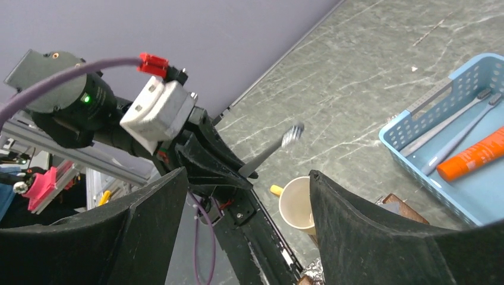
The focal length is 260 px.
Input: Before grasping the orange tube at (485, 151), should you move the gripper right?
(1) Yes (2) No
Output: (1) Yes
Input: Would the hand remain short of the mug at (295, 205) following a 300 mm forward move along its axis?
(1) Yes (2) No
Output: (2) No
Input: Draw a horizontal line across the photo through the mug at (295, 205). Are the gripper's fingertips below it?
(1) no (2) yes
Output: (1) no
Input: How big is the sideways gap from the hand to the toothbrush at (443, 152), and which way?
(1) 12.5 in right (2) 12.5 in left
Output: (1) 12.5 in right
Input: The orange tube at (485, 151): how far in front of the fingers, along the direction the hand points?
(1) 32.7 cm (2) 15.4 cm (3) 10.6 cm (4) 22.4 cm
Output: (2) 15.4 cm
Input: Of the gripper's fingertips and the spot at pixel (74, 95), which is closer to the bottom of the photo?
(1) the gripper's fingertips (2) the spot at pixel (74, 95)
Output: (1) the gripper's fingertips
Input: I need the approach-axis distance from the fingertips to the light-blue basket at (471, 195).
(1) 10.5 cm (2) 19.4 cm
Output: (1) 10.5 cm
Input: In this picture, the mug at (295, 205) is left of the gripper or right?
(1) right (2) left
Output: (1) right
